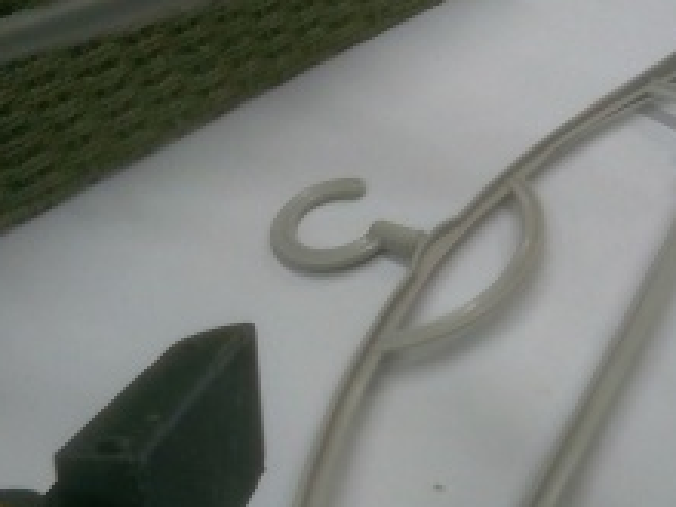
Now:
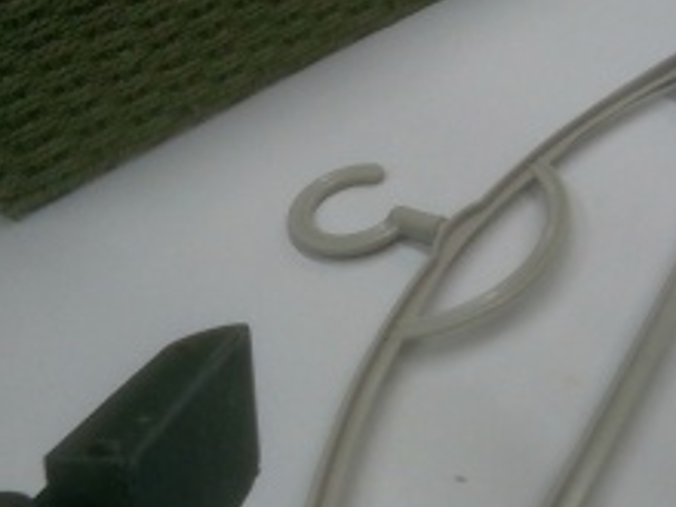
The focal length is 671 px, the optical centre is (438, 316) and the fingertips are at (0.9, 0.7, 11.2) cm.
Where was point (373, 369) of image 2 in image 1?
[355, 381]
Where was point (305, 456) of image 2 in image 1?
[289, 466]
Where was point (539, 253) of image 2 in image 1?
[515, 266]
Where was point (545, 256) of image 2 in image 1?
[521, 269]
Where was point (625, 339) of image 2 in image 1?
[597, 350]
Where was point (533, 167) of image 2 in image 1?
[509, 182]
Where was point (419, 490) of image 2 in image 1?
[399, 498]
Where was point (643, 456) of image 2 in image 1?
[615, 463]
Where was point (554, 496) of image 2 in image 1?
[528, 503]
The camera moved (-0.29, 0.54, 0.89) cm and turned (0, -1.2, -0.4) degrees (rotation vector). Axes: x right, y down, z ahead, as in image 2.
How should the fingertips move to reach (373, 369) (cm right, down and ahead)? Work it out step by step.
Match in image 1: (355, 381)
Lens distortion: small, but the shift is too small to rely on once the turn is undone
Depth ≈ 25.4 cm
Right of the camera = (x − centre x) × depth / focal length = (373 − 438) × 25.4 / 671 = -2.5 cm
Down from the camera = (y − centre y) × depth / focal length = (369 − 316) × 25.4 / 671 = 2.0 cm
From the fingertips = (right, down, depth) − fingertips = (-2.5, 2.0, 25.4) − (0.9, 0.7, 11.2) = (-3.4, 1.3, 14.2) cm
Would the fingertips close on that exact spot? no
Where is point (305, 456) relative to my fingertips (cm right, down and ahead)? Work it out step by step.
Match in image 1: (289, 466)
Lens distortion: small
With the camera's turn undone = (289, 466) rotated by (0, 1.2, 0.4) degrees = (303, 464)
Disparity in y = 464 − 456 = 8 px, too small to triangulate
Depth ≈ 23.9 cm
Right of the camera = (x − centre x) × depth / focal length = (305 − 438) × 23.9 / 671 = -4.7 cm
Down from the camera = (y − centre y) × depth / focal length = (456 − 316) × 23.9 / 671 = 5.0 cm
From the fingertips = (right, down, depth) − fingertips = (-4.7, 5.0, 23.9) − (0.9, 0.7, 11.2) = (-5.6, 4.3, 12.7) cm
Would the fingertips close on that exact spot? no
